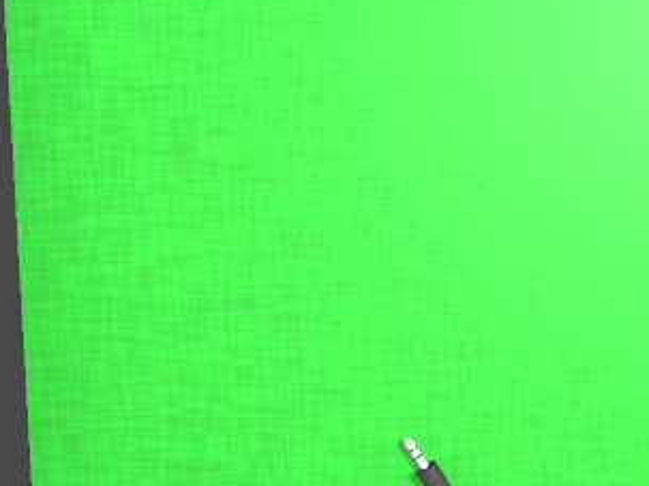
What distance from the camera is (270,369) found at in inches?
14.30

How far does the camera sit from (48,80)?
361mm

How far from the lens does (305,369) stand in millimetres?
362

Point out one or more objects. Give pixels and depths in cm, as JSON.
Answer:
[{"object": "plug", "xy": [435, 482], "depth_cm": 35.2}]

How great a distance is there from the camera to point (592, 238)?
1.137 ft

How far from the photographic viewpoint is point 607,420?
35.3cm

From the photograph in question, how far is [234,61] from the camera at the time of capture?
35.4cm
